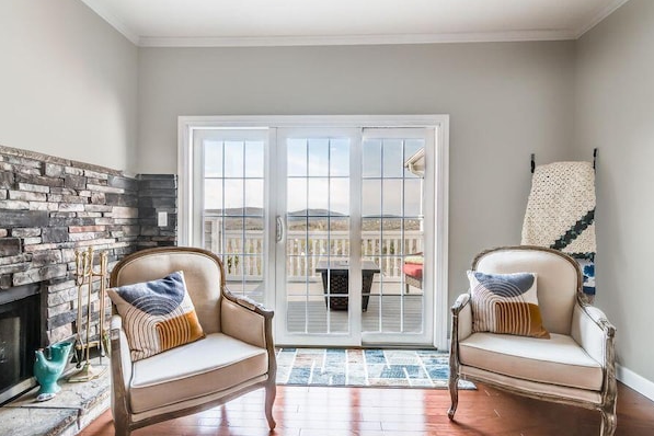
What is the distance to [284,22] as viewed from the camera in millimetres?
2940

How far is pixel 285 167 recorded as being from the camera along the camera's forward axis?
3229mm

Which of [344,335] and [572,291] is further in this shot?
[344,335]

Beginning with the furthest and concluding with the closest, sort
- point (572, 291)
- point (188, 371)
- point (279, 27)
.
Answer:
1. point (279, 27)
2. point (572, 291)
3. point (188, 371)

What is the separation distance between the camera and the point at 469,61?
10.3ft

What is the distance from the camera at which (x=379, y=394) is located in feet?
7.93

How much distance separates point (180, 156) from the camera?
10.5ft

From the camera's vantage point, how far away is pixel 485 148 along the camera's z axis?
3.12 m

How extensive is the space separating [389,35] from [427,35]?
307mm

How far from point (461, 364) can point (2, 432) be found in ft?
7.38

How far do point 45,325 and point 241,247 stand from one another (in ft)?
4.73

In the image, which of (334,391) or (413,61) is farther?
(413,61)

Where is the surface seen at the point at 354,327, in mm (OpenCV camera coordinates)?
(229, 917, 3218)

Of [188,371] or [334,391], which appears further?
[334,391]

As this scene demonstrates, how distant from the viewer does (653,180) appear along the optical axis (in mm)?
2366

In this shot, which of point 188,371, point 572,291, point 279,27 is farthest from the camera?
point 279,27

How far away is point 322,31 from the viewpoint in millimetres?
3069

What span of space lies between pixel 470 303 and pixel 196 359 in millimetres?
1563

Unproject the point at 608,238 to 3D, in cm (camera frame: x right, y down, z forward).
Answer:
(200, 15, 272)

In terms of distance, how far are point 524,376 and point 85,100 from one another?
3.14m

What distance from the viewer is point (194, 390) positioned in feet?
5.76

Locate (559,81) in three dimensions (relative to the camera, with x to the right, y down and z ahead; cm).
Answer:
(187, -110, 311)

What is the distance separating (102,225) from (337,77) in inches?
83.2
